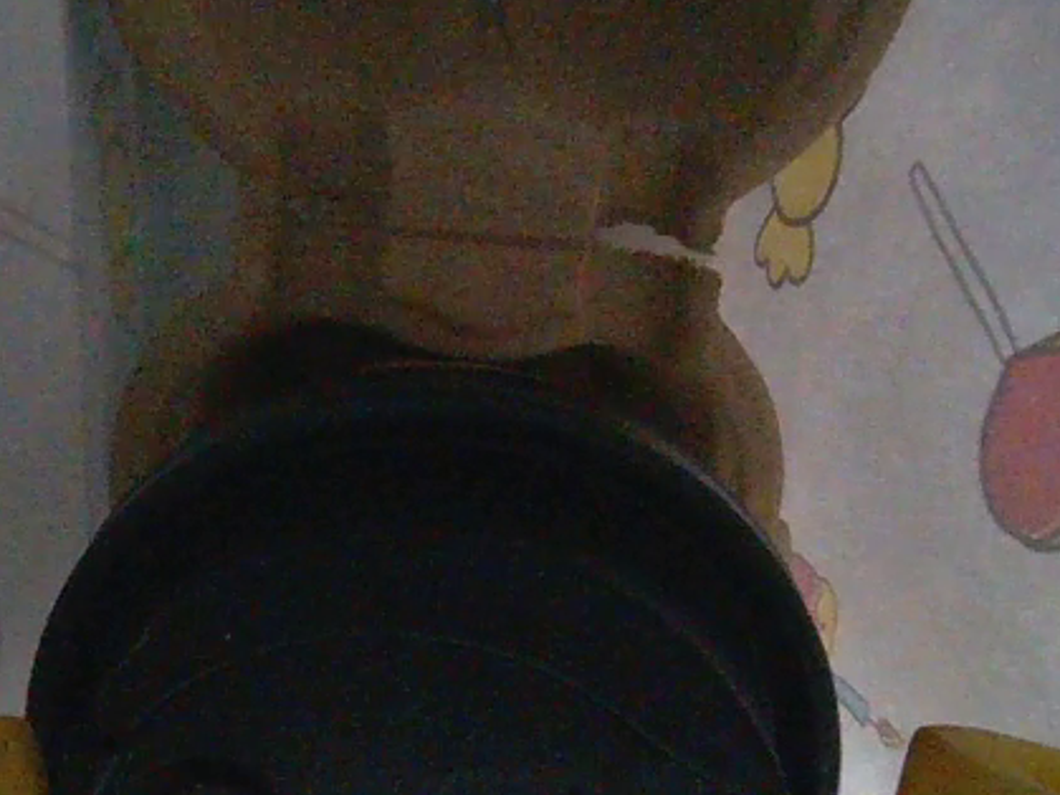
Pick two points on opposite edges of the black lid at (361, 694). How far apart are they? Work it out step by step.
Actual size ≈ 7.3 cm
Edges: (31, 694), (831, 694)
Apparent size = 831 - 31 = 800 px
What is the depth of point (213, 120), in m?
0.107
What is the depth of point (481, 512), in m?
0.080
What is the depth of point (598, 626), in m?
0.076
